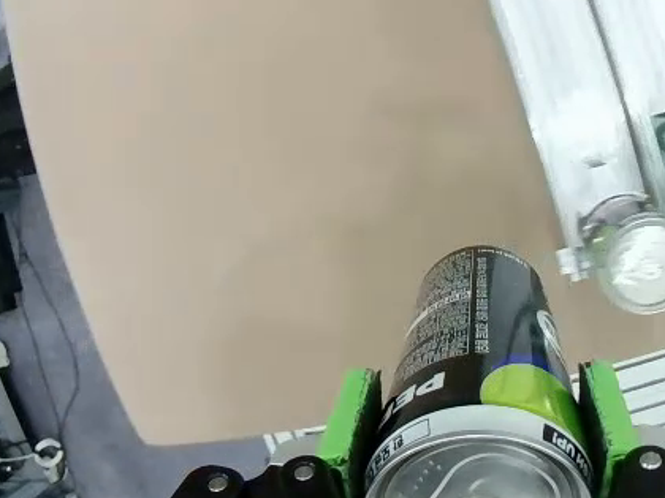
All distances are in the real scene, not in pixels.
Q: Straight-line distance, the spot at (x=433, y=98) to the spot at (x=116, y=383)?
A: 453 mm
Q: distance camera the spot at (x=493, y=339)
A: 138 mm
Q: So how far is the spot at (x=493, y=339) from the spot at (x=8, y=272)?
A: 2071 mm
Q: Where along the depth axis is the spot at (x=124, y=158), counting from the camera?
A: 530 mm
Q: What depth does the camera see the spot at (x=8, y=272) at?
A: 1827 mm
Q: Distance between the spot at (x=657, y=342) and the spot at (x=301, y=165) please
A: 333 mm
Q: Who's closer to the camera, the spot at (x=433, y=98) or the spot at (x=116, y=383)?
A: the spot at (x=433, y=98)
